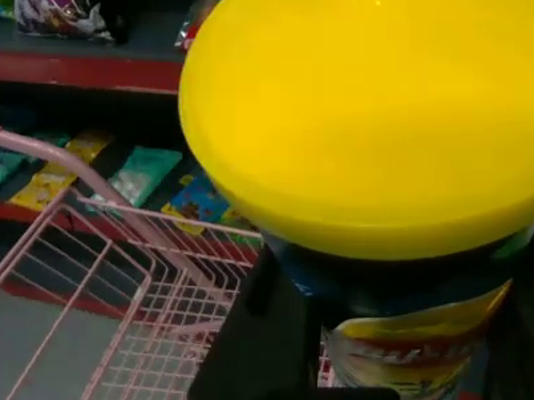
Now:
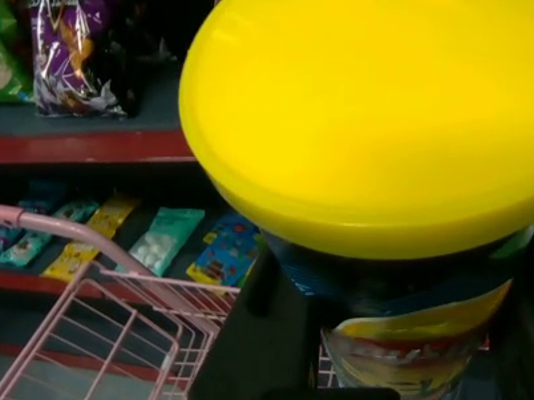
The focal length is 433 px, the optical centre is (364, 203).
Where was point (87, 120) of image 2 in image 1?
[71, 42]
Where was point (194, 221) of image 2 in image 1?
[171, 162]
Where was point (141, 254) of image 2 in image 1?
[117, 188]
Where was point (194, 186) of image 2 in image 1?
[173, 128]
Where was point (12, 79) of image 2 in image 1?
out of view
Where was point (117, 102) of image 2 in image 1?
[106, 27]
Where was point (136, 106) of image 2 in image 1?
[125, 34]
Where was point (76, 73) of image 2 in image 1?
out of view
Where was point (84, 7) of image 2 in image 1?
out of view
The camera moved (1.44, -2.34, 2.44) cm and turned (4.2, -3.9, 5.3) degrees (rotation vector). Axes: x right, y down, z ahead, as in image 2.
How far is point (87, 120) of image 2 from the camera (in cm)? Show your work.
In image 1: (71, 42)
Lens distortion: small
Without the rotation = (71, 42) rotated by (-4.2, 3.9, -5.3) degrees = (107, 108)
Disparity in x = 107 - 87 = 20 px
Pixels from centre = 107 - 364 = -257 px
Depth = (focal length · move right - pixels from centre · move ahead) / disparity = (433 · 1.44 - (-257) · 2.44) / 20 = (623.52 - (-627.08)) / 20 = 1250.6 / 20 = 62.5 cm
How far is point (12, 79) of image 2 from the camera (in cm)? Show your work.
In image 1: out of view, so can't triangulate
Estimated depth ≈ 71.0 cm
